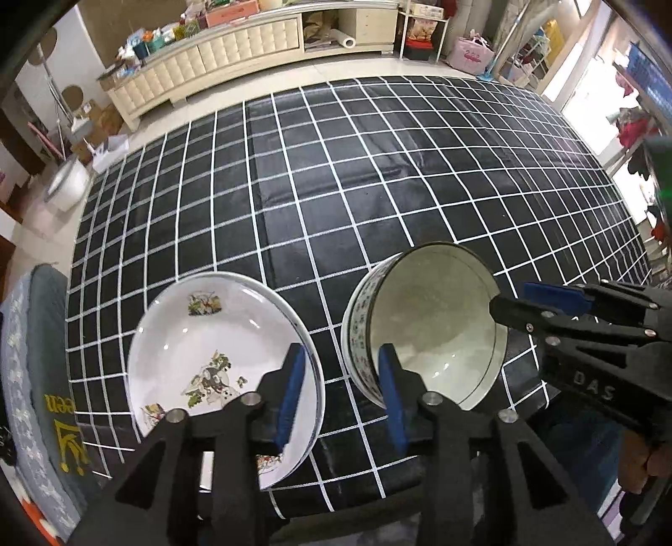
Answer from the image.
Q: Which has the larger distance to the camera, point (392, 112) or point (295, 389)?
A: point (392, 112)
Q: Which has the larger distance to the camera, point (252, 271) or point (345, 381)?
A: point (252, 271)
Q: Which has the larger distance to the camera, point (227, 393) or point (317, 348)?
A: point (317, 348)
